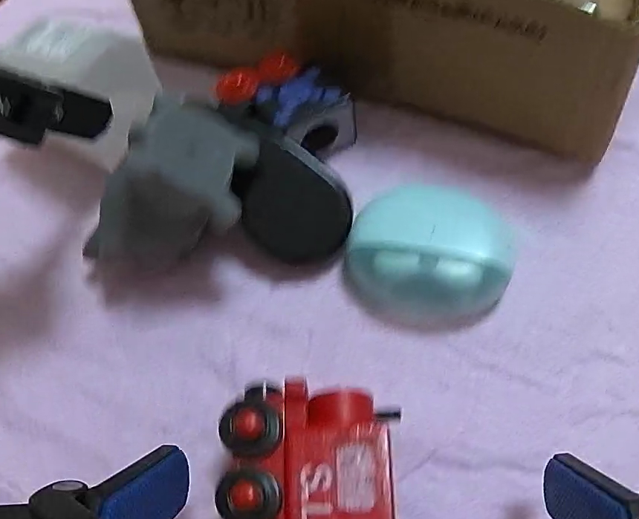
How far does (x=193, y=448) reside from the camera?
0.579 ft

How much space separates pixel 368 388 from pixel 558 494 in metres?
0.079

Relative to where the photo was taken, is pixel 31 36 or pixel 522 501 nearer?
pixel 522 501

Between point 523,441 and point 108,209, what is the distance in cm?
16.8

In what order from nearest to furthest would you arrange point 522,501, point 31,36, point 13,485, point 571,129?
point 522,501 < point 13,485 < point 571,129 < point 31,36

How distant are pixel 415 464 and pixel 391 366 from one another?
35mm

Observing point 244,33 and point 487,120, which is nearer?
point 487,120

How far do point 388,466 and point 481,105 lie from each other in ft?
0.511

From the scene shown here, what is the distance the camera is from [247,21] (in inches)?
9.65

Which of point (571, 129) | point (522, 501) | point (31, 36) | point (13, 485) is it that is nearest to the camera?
point (522, 501)

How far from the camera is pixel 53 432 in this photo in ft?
0.606

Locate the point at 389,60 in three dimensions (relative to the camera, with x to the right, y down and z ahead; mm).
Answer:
(29, -87, 227)

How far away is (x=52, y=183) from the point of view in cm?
25.5

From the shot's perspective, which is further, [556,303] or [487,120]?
[487,120]

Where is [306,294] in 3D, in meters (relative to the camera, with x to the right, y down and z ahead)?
(-0.005, 0.013, 0.203)

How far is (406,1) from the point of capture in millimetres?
197

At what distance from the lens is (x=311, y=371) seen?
18.7cm

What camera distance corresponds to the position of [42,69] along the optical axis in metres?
0.217

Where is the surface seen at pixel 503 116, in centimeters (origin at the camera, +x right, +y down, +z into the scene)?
(7.6, -6.2, 22.1)

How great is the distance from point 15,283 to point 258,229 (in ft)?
0.396

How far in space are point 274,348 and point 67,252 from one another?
11.0 centimetres

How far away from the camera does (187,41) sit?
0.902 feet

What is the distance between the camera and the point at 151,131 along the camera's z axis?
16.9 centimetres
